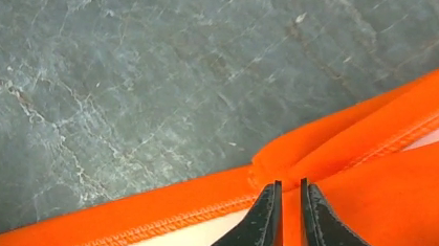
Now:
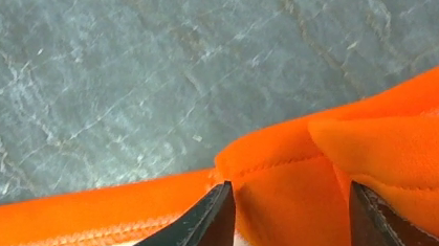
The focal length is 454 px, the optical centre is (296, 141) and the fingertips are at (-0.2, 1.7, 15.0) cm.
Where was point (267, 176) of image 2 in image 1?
[293, 169]
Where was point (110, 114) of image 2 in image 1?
[161, 130]
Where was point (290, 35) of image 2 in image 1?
[297, 54]
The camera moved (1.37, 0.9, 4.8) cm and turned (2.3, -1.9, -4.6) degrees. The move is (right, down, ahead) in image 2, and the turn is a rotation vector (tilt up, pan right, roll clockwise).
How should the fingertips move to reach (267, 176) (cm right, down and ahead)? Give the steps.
Match in image 1: (293, 169)
Lens distortion: small
Without the rotation = (293, 169) rotated by (-2.3, 1.9, 4.6) degrees = (305, 188)
Disparity in x = 305 - 267 = 38 px
Pixels from centre = 305 - 296 = 9 px
Depth = (focal length × move right - pixels from centre × move ahead) / disparity = (454 × 1.37 - 9 × 4.8) / 38 = (621.98 - 43.2) / 38 = 578.78 / 38 = 15.2 cm
Right of the camera = (x - centre x) × depth / focal length = (267 - 296) × 15.2 / 454 = -1.0 cm
Down from the camera = (y - centre y) × depth / focal length = (176 - 141) × 15.2 / 454 = 1.2 cm
Offset = (right, down, depth) - fingertips = (-1.0, 1.2, 15.2) - (-0.2, 1.7, 15.0) = (-0.8, -0.5, 0.2) cm
Between the fingers? maybe
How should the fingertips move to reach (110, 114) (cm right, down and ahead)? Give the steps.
Match in image 1: (161, 130)
Lens distortion: small
Without the rotation = (161, 130) rotated by (-2.3, 1.9, 4.6) degrees = (178, 138)
Disparity in x = 178 - 110 = 68 px
Pixels from centre = 178 - 296 = -118 px
Depth = (focal length × move right - pixels from centre × move ahead) / disparity = (454 × 1.37 - (-118) × 4.8) / 68 = (621.98 - (-566.4)) / 68 = 1188.38 / 68 = 17.5 cm
Right of the camera = (x - centre x) × depth / focal length = (110 - 296) × 17.5 / 454 = -7.2 cm
Down from the camera = (y - centre y) × depth / focal length = (114 - 141) × 17.5 / 454 = -1.0 cm
Offset = (right, down, depth) - fingertips = (-7.2, -1.0, 17.5) - (-0.2, 1.7, 15.0) = (-7.0, -2.7, 2.5) cm
Between the fingers? no
